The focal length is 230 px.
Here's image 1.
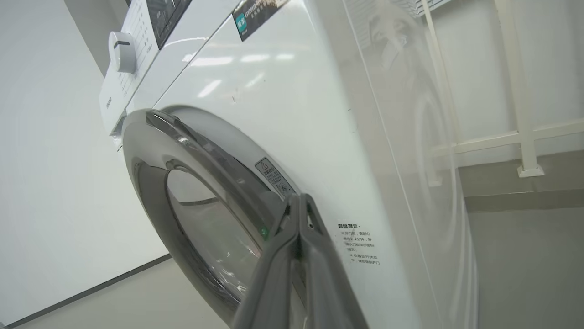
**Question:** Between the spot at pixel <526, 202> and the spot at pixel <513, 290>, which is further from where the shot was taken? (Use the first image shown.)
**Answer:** the spot at pixel <526, 202>

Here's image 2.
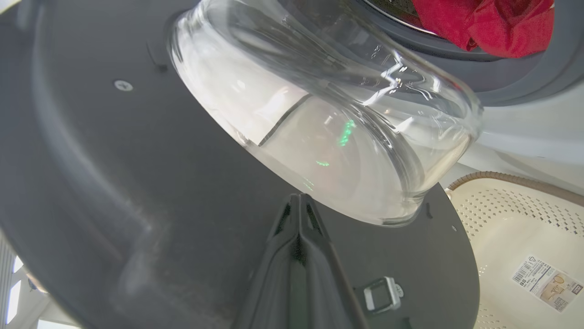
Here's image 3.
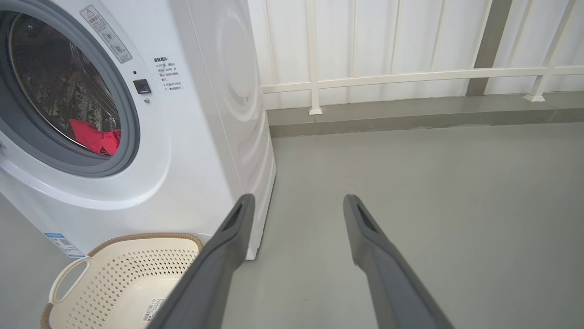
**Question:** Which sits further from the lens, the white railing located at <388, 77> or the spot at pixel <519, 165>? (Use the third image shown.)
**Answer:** the white railing located at <388, 77>

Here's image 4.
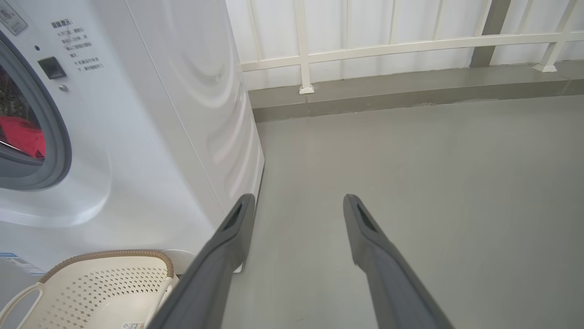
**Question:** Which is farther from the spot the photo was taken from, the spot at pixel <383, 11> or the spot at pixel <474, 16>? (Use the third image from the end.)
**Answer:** the spot at pixel <383, 11>

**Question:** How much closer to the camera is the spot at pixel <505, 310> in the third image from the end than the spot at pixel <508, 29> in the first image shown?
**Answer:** 267mm

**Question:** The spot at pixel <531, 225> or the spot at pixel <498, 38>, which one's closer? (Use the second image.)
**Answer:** the spot at pixel <498, 38>

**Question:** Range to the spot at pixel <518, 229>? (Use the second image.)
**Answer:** about 395mm

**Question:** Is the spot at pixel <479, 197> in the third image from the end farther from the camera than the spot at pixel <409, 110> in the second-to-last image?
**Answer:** no

